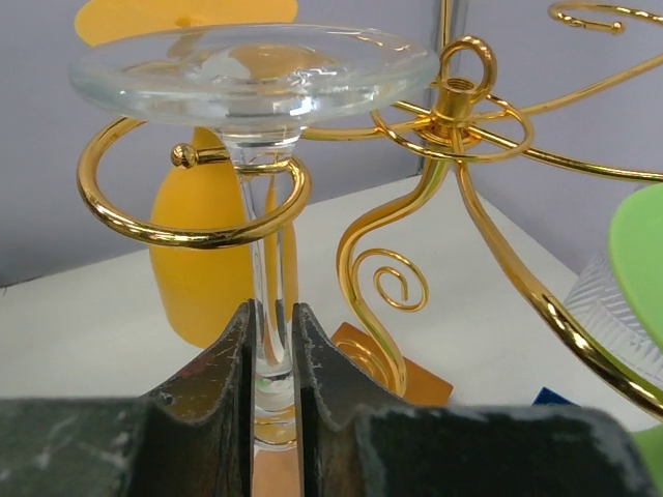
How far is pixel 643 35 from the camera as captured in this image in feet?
1.414

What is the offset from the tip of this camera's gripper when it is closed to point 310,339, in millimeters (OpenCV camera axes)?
(12, 0, -39)

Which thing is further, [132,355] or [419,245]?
[419,245]

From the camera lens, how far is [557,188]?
56.9 cm

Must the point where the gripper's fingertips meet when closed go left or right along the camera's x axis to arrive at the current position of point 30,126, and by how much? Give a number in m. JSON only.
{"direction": "left", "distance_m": 0.351}

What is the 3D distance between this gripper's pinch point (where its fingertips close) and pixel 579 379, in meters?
0.407

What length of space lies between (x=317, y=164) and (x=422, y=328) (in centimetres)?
33.4

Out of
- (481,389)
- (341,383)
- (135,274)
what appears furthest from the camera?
(135,274)

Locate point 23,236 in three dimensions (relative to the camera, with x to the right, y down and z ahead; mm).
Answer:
(-435, -17, 591)

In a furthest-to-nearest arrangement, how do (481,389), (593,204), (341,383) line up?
(593,204) → (481,389) → (341,383)

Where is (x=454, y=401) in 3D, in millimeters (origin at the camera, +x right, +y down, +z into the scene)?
(114, 144, 432)

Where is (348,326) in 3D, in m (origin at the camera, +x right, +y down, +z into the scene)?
(0.017, 0.085, 0.490)

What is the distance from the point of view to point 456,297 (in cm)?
52.9

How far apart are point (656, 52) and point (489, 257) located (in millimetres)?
260

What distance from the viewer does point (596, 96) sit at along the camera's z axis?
0.489 meters

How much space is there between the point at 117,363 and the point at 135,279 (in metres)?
0.133

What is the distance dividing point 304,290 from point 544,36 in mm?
399

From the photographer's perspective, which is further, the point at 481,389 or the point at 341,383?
the point at 481,389

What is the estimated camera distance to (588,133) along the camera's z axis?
0.508 m

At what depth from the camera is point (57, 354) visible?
474 millimetres

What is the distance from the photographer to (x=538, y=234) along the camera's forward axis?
0.617m

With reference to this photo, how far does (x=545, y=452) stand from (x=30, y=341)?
59.3 cm

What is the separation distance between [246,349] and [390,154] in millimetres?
693

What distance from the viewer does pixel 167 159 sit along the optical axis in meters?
0.610

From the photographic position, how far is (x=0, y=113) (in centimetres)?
49.3

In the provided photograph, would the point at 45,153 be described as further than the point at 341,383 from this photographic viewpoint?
Yes

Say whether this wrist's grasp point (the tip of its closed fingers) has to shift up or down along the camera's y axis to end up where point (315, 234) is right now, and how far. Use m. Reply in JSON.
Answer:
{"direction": "up", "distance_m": 0.041}
